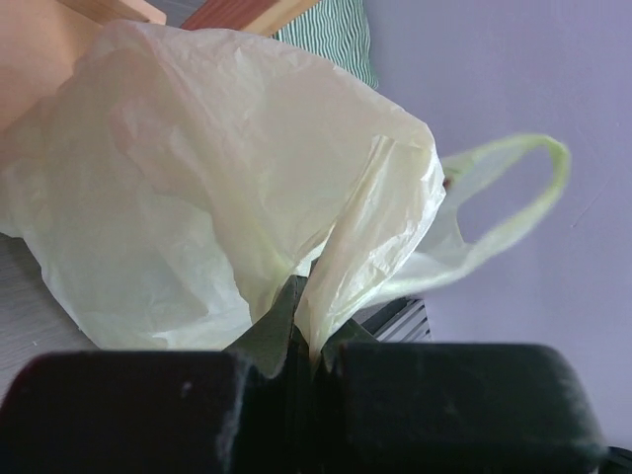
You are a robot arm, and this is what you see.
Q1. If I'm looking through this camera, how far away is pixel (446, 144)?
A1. 735 mm

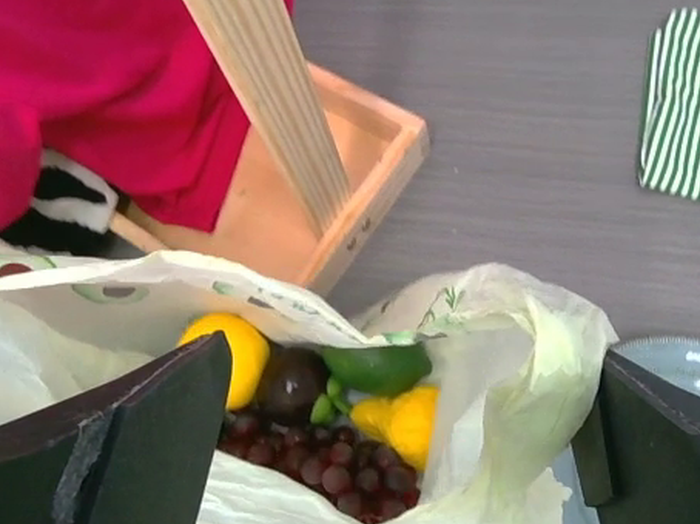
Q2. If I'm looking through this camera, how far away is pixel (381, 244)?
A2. 568 mm

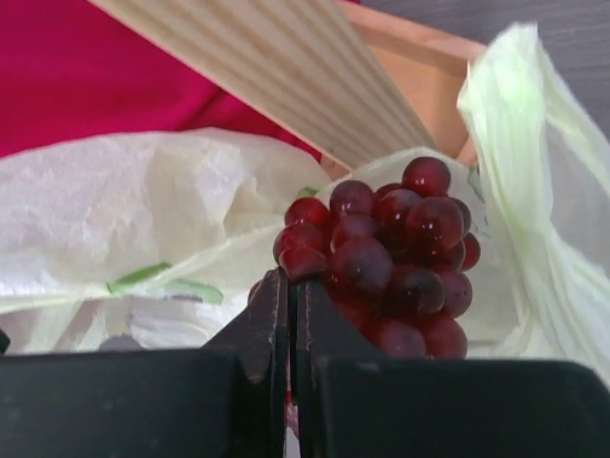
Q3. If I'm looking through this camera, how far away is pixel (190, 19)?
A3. 125 mm

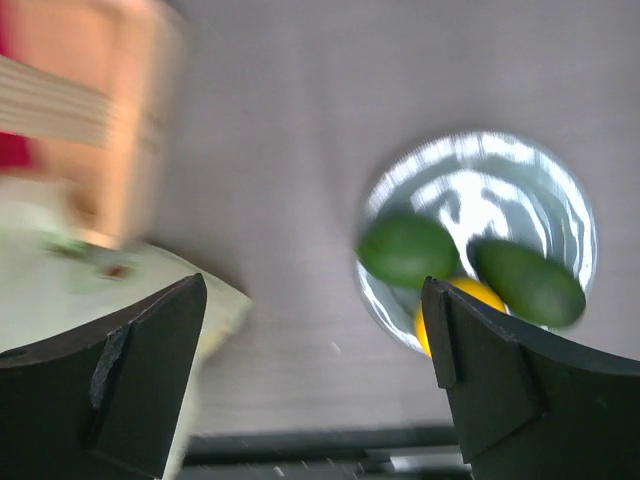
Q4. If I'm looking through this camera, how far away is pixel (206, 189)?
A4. 400 mm

